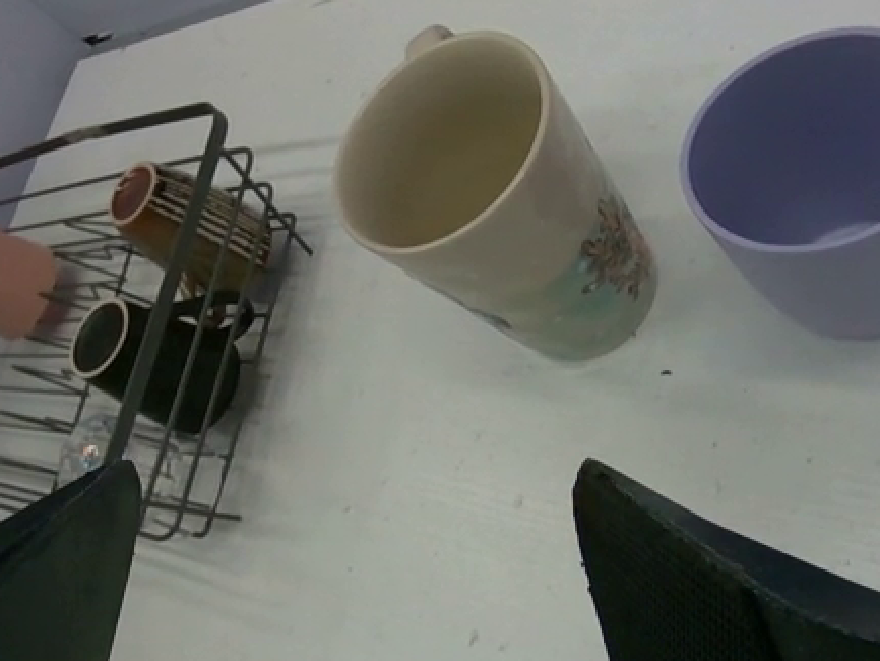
Operator: Lateral shift needed to align the end effector with the black mug, in centimetres? Just the number. Positive means right.
Robot: -13.5
Operator: Teleop here — fingers closer to the lavender tumbler or the brown cup at (151, 196)?
Robot: lavender tumbler
Operator: In gripper-forward terms, how far away is the black mug from the tips, in centimetres? Just the number.
Robot: 20.9
